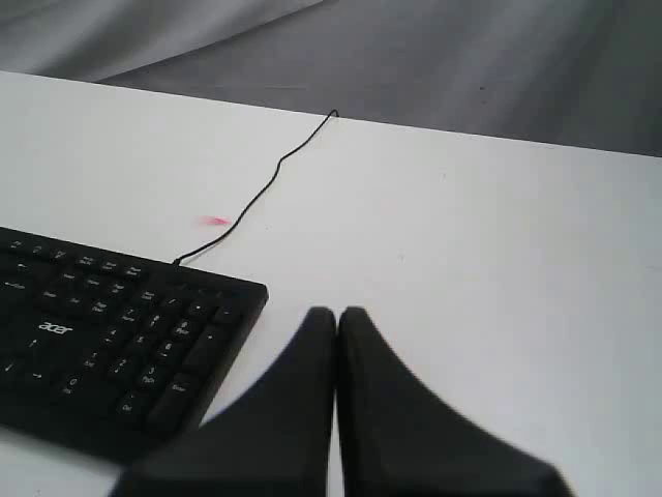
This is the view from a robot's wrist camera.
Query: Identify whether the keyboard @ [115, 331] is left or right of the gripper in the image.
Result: Left
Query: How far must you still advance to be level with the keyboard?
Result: About 18.1 centimetres
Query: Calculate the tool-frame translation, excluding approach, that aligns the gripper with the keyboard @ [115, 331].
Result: Left 13.5 centimetres, then down 10.0 centimetres
